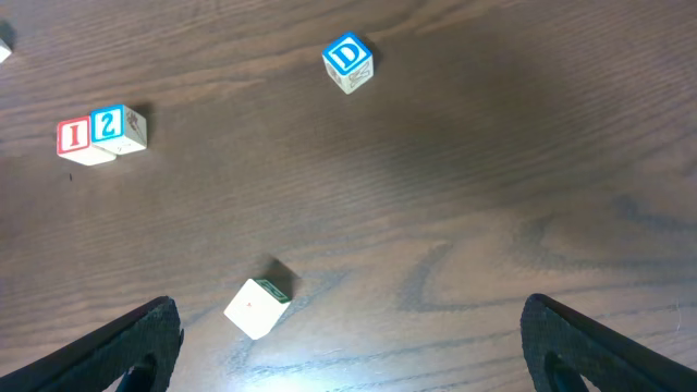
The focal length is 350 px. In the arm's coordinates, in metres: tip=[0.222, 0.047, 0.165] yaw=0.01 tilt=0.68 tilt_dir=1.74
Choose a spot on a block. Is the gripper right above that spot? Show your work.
Block: at (346, 56)
Going straight down, the gripper lands at: (375, 297)
Error right in the picture ~ -0.018 m
Error up in the picture ~ 0.183 m
Picture right, in the arm's axes = (cos(yaw), sin(yaw)) = (cos(0.01), sin(0.01)) = (1.000, 0.010)
Picture up, in the arm's axes = (-sin(yaw), cos(yaw)) = (-0.010, 1.000)
Move = error right * picture right + error up * picture up = -0.018 * (1.000, 0.010) + 0.183 * (-0.010, 1.000) = (-0.020, 0.183) m
Goal = tip + move = (0.222, 0.047) + (-0.020, 0.183) = (0.202, 0.230) m
Distance to move = sqrt((-0.020)**2 + 0.183**2) = 0.184 m
Lined up (within 0.02 m)? 0.184 >= 0.02, so no
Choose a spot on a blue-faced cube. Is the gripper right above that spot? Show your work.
Blue-faced cube: at (120, 125)
Going straight down, the gripper lands at: (375, 297)
Error right in the picture ~ -0.204 m
Error up in the picture ~ 0.133 m
Picture right, in the arm's axes = (cos(yaw), sin(yaw)) = (cos(0.01), sin(0.01)) = (1.000, 0.010)
Picture up, in the arm's axes = (-sin(yaw), cos(yaw)) = (-0.010, 1.000)
Move = error right * picture right + error up * picture up = -0.204 * (1.000, 0.010) + 0.133 * (-0.010, 1.000) = (-0.205, 0.131) m
Goal = tip + move = (0.222, 0.047) + (-0.205, 0.131) = (0.017, 0.178) m
Distance to move = sqrt((-0.205)**2 + 0.131**2) = 0.243 m
Lined up (within 0.02 m)? 0.243 >= 0.02, so no
